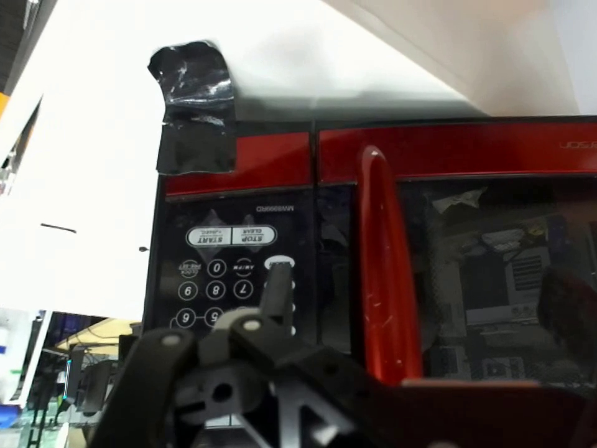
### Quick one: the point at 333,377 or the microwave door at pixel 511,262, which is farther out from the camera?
microwave door at pixel 511,262

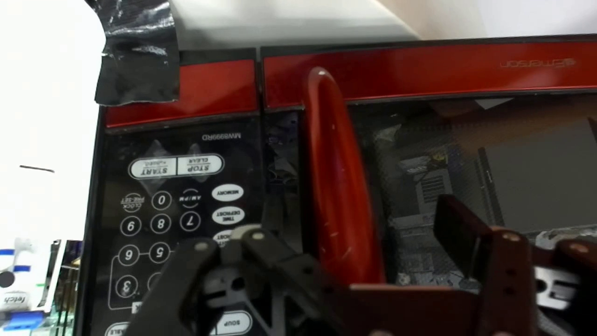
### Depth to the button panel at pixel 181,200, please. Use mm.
194

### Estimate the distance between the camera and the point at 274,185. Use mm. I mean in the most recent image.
198

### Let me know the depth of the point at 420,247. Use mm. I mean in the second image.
195

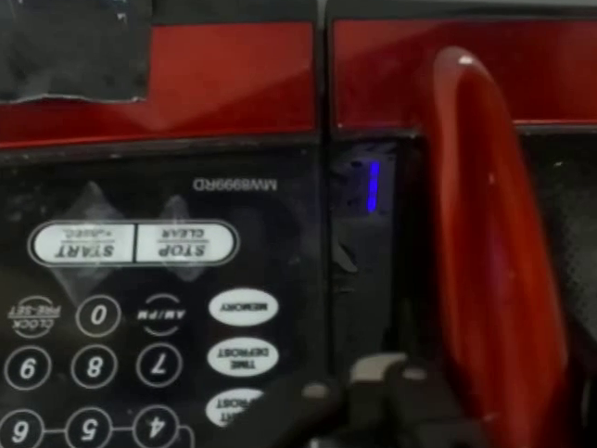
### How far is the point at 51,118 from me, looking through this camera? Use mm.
199

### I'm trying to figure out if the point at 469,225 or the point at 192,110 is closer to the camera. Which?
point at 469,225

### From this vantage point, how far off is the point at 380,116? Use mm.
190

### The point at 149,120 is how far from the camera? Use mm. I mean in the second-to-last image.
205

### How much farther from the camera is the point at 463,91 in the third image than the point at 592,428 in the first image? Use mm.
97

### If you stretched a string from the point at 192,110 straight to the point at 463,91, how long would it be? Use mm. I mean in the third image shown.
77

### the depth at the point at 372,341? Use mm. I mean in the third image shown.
176

